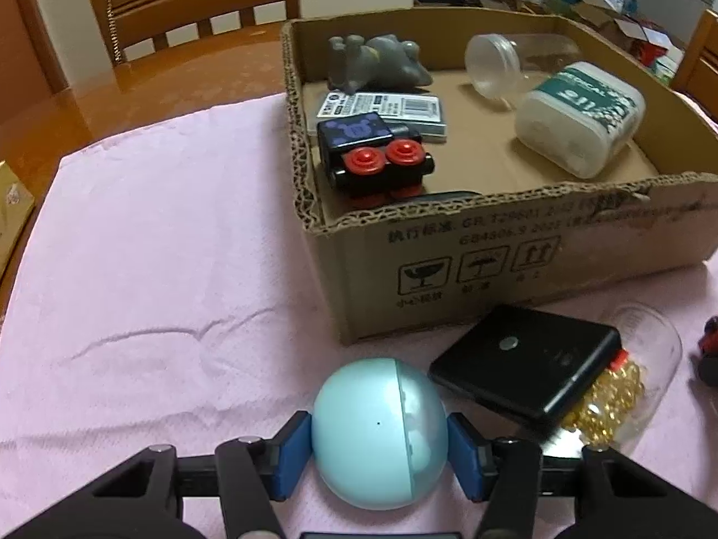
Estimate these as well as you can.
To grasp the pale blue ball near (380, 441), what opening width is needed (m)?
approx. 0.047 m
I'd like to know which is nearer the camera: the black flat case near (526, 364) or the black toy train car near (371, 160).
the black flat case
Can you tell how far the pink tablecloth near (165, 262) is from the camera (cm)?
approx. 21.2 cm
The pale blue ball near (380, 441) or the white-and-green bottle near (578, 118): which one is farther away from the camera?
the white-and-green bottle
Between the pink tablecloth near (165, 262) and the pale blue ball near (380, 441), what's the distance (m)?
approx. 0.166 m
